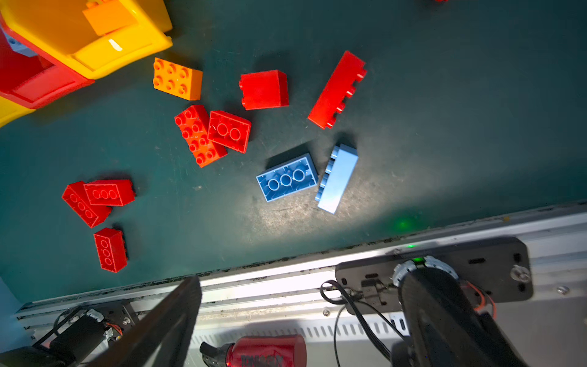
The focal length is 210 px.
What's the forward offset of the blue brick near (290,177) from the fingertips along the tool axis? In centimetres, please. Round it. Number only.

14

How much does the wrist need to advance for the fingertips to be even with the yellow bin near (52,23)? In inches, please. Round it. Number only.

7

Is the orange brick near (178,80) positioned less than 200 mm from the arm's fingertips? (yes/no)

no

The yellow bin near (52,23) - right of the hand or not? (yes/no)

no

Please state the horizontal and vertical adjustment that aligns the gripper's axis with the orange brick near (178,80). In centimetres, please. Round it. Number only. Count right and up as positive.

[-13, 7]

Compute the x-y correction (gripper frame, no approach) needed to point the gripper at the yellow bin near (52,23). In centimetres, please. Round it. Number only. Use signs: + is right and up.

[-24, 12]

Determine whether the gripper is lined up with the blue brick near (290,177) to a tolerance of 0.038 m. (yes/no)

yes

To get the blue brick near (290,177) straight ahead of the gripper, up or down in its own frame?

down

